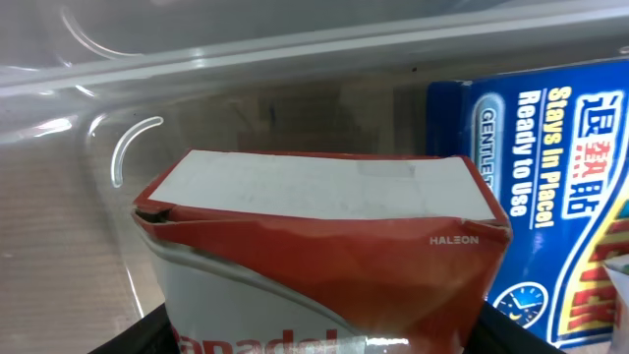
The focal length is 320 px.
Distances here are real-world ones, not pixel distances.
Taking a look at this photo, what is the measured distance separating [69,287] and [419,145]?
0.488 ft

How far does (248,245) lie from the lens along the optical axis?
57 millimetres

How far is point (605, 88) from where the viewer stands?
86 millimetres

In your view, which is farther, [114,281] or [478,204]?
[114,281]

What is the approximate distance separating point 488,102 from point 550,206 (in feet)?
0.129

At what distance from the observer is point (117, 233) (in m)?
0.121

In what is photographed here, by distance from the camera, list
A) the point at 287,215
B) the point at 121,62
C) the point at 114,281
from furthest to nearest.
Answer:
the point at 114,281 > the point at 121,62 > the point at 287,215

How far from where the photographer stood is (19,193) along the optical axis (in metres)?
0.115

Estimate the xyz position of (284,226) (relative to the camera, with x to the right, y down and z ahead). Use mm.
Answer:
(-6, 9, 56)

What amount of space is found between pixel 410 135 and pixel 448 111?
1.04 inches

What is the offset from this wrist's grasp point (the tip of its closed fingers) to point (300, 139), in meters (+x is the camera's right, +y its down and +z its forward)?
(-0.005, -0.048, 0.021)

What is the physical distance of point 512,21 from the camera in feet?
0.361

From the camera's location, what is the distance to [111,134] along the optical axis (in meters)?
0.111

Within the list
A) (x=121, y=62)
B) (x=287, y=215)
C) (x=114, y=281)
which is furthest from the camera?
(x=114, y=281)

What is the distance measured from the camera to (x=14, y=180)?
0.113 m

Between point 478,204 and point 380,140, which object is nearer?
point 478,204

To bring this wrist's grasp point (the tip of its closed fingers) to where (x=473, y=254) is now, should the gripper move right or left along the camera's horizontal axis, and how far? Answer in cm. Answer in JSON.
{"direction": "right", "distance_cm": 2.9}

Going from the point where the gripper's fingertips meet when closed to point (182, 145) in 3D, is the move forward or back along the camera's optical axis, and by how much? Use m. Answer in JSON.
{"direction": "forward", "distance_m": 0.018}

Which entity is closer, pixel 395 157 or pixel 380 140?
pixel 395 157

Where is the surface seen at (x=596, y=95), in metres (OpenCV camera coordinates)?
(0.076, -0.022, 0.086)

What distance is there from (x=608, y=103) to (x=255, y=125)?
106 mm

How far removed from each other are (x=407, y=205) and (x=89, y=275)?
130mm

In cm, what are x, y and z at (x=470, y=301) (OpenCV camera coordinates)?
(2.9, 2.3, 6.0)

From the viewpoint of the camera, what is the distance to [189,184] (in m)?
0.066

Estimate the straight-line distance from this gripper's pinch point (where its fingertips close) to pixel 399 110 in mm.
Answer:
69

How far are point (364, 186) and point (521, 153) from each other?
54 mm

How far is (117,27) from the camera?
102 millimetres
